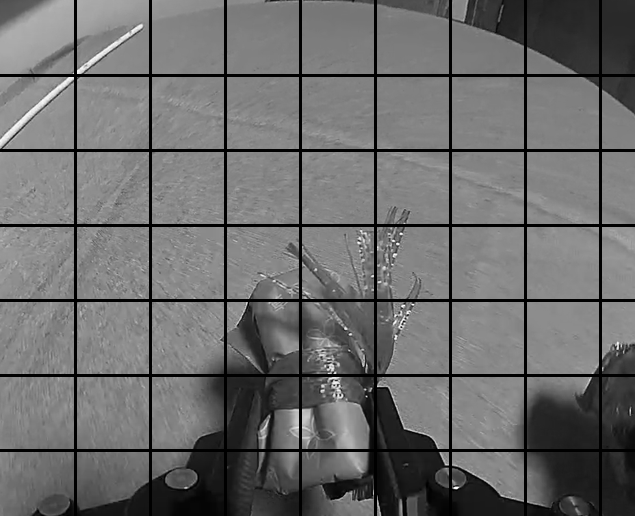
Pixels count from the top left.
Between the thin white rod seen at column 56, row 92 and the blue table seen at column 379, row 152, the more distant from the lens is the thin white rod.
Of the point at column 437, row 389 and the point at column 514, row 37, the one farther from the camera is the point at column 514, row 37.
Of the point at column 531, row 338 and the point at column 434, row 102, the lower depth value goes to the point at column 531, row 338.
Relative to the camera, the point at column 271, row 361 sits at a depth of 11.2 centimetres.
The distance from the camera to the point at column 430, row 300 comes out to 20.7 centimetres.
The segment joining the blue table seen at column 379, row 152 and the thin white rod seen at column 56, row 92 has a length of 35.9 centimetres.
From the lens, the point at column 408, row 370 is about 18.1 centimetres away.
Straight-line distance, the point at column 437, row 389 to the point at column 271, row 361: 9.6 centimetres.
